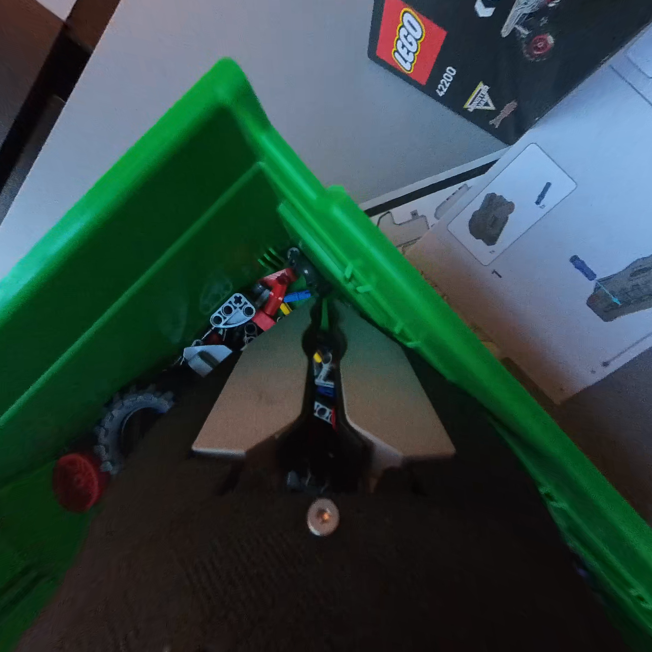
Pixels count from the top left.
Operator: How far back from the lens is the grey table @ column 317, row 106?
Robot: about 15.0 centimetres
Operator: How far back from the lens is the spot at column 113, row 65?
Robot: about 15.2 centimetres
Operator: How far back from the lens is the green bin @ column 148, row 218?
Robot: about 6.9 centimetres
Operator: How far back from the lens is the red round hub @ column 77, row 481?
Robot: about 14.5 centimetres
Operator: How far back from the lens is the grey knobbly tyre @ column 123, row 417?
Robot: about 13.8 centimetres
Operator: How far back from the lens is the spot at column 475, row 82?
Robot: about 12.4 centimetres
